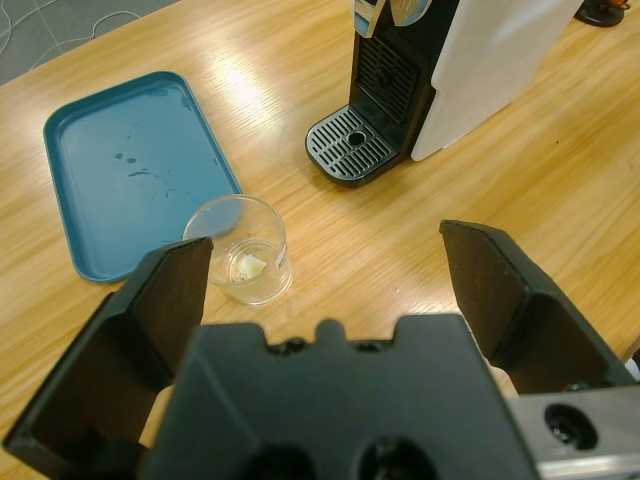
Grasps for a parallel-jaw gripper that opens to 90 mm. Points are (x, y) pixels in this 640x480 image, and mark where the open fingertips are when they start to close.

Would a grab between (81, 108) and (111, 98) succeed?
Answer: No

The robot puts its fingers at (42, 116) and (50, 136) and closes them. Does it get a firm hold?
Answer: No

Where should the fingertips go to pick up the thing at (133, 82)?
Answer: [[35, 179], [82, 172]]

